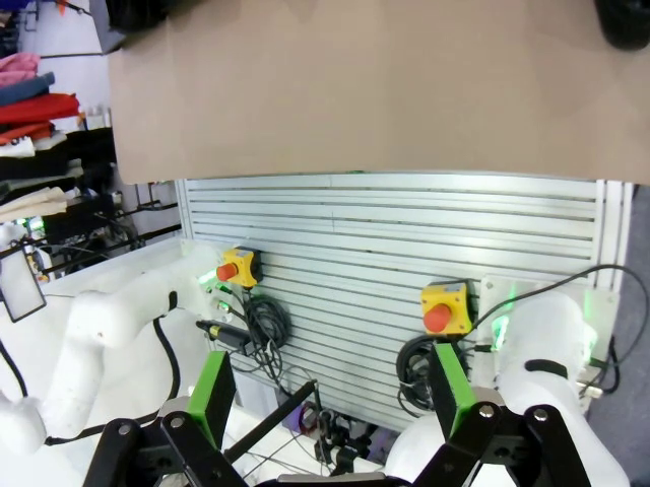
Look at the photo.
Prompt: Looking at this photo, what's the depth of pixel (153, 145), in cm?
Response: It's roughly 76.5 cm from the lens.

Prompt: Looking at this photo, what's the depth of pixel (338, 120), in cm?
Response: It's roughly 49.8 cm from the lens.

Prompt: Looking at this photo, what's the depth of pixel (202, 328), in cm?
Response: It's roughly 108.2 cm from the lens.

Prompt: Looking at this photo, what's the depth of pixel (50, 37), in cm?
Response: It's roughly 312.2 cm from the lens.

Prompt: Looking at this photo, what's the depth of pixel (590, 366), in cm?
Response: It's roughly 48.4 cm from the lens.

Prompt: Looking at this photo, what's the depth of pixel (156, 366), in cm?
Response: It's roughly 113.6 cm from the lens.

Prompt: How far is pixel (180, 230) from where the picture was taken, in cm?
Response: Maybe 130.2 cm.

